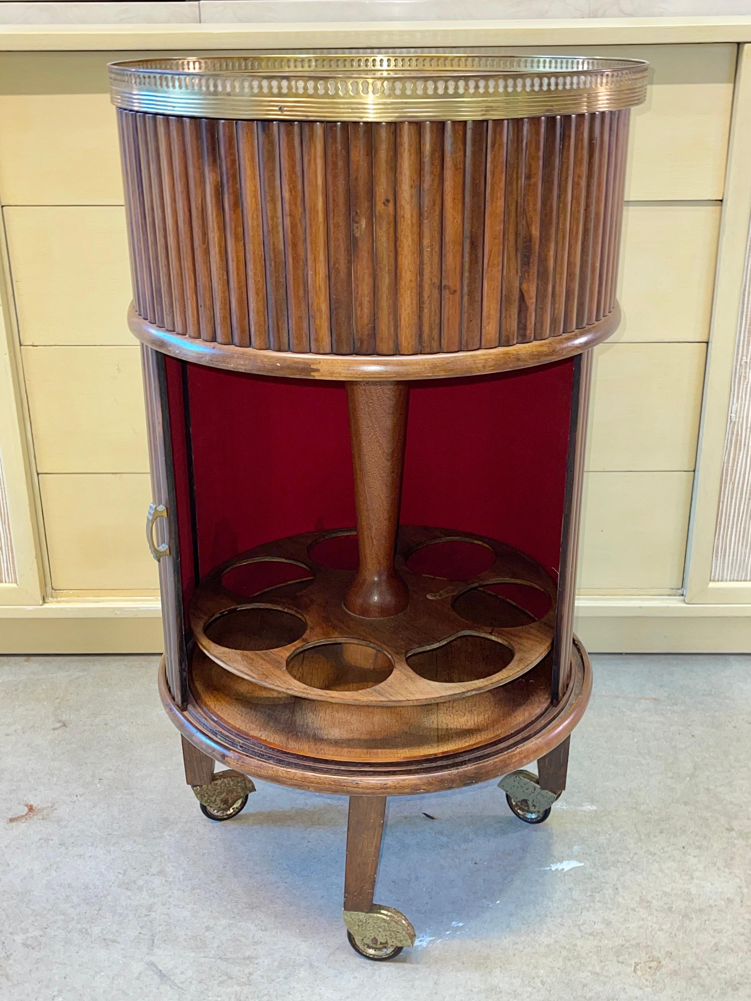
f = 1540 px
The camera is separated from the wooden base ring seen at x=382, y=772 by 1.5 meters.
The distance from the camera to the brass trim band is 1.2 meters.
The circular bottle holder appears at a camera distance of 1.6 meters.
Between the wooden base ring seen at x=382, y=772 and the brass trim band seen at x=377, y=87, the distance is 0.6 meters.
The wooden molding ring seen at x=372, y=362 has a depth from the camera of 1.3 meters.
Looking through the camera, point x=75, y=204 is about 1.8 meters away.
